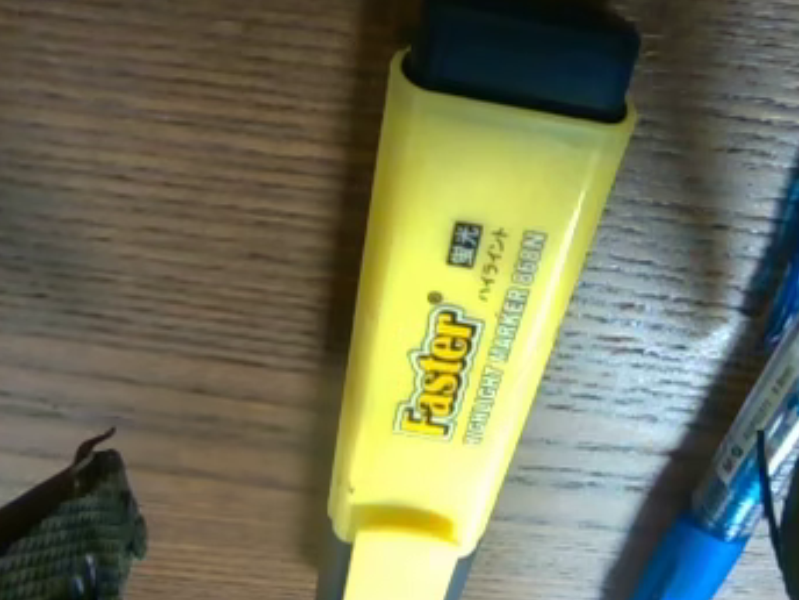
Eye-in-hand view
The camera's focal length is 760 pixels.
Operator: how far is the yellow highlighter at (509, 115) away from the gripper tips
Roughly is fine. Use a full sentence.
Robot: The separation between the fingertips and the yellow highlighter at (509, 115) measures 0.05 meters.
